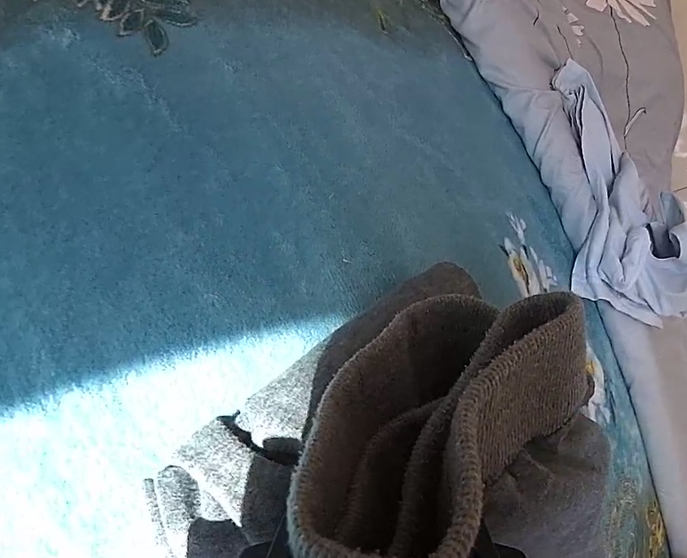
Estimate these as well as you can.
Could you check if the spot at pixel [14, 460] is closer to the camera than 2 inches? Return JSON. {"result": false}
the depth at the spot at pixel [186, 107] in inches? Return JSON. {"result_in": 8}
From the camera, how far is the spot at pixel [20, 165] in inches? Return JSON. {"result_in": 5}
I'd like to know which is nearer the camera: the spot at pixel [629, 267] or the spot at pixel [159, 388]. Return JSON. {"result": "spot at pixel [159, 388]"}
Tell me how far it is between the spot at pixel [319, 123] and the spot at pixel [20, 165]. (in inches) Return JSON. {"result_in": 7}
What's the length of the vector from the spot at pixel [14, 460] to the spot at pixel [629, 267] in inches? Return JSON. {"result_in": 20}
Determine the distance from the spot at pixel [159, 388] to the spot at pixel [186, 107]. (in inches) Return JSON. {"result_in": 5}
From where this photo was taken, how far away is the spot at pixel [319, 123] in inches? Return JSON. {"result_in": 10}
